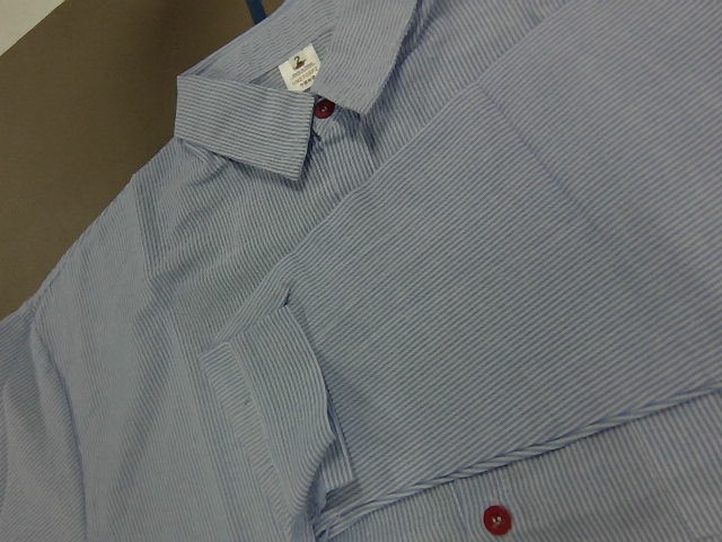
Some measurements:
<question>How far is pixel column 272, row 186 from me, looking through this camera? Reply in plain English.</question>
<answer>I'd estimate 31.8cm.</answer>
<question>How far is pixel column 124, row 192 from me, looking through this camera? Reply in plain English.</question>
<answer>I'd estimate 36.3cm.</answer>
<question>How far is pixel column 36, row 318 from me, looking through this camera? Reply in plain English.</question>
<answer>I'd estimate 38.1cm.</answer>
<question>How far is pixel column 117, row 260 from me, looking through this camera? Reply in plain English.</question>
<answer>I'd estimate 35.9cm.</answer>
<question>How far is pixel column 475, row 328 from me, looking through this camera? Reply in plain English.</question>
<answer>I'd estimate 25.9cm.</answer>
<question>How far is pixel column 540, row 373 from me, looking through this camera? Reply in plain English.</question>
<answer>I'd estimate 24.5cm.</answer>
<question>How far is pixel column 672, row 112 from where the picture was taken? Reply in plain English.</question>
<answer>Roughly 23.7cm from the viewpoint.</answer>
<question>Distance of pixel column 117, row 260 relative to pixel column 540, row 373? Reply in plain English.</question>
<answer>Approximately 28.2cm.</answer>
